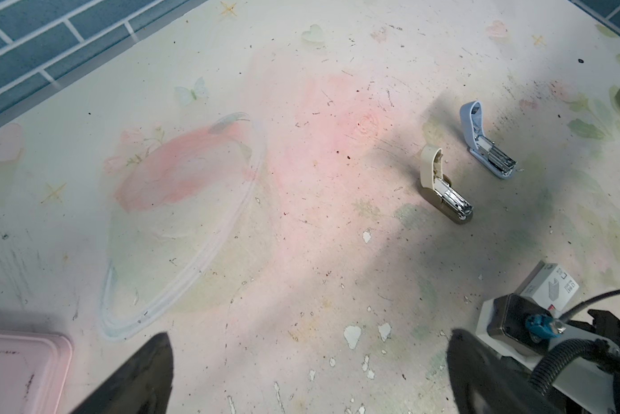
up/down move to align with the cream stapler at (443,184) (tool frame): down: 0.091 m
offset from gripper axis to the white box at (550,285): right: 0.274 m; down: 0.170 m
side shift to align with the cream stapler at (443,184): right: 0.168 m
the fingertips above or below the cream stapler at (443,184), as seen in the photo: below
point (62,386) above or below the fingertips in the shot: below
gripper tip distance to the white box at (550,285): 0.370 m
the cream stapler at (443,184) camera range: 0.365 m
